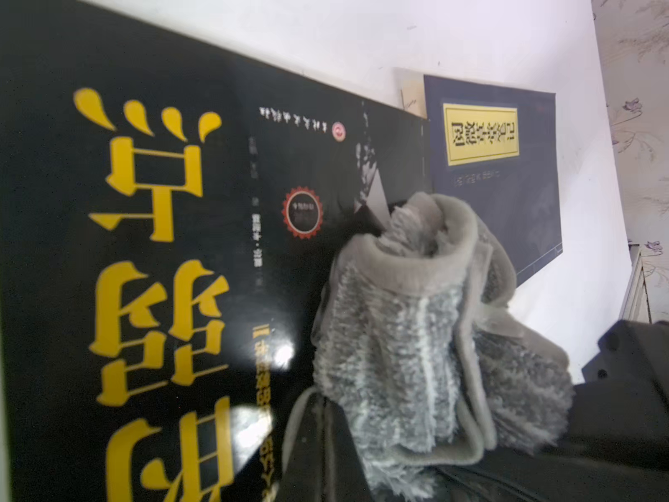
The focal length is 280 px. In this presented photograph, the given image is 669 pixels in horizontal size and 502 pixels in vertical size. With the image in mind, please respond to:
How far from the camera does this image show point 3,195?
0.061m

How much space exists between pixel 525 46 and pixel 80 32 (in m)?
0.286

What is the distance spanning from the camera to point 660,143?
42.1 centimetres

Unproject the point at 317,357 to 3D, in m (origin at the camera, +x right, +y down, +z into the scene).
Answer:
(-0.006, 0.033, 0.093)

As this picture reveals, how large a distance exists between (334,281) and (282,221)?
0.027m

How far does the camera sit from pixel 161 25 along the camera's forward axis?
8.0 centimetres

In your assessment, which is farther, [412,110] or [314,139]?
[412,110]

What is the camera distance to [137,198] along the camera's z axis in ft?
0.246

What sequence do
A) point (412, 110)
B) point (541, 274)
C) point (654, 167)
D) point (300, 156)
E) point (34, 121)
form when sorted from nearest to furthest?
point (34, 121)
point (300, 156)
point (412, 110)
point (541, 274)
point (654, 167)

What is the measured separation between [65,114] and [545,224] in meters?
0.295

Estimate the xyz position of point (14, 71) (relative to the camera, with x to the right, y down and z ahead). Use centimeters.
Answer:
(-7.3, -3.8, 6.1)

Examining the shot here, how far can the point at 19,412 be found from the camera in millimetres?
63

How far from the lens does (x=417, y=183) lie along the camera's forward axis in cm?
14.0

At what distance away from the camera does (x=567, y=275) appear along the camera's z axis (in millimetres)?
284

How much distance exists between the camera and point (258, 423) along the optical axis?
9.4 centimetres

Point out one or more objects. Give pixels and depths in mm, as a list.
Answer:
- glossy black softcover book [58,304]: 66 mm

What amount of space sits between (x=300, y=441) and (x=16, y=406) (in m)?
0.066

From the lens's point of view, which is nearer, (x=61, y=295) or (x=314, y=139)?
(x=61, y=295)
